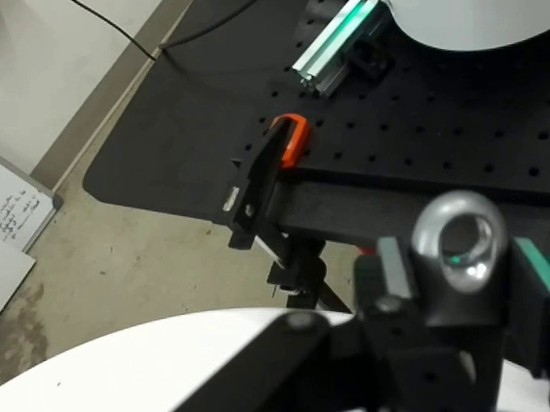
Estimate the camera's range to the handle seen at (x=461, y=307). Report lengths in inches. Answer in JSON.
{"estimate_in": 6.0}
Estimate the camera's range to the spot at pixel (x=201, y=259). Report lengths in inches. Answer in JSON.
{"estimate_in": 57.9}
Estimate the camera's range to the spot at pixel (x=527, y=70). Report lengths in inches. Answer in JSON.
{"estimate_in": 14.4}
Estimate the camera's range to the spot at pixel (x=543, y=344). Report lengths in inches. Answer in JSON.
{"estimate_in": 5.2}
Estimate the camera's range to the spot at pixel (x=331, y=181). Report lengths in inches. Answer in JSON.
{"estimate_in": 16.0}
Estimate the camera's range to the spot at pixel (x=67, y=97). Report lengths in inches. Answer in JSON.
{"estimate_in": 68.9}
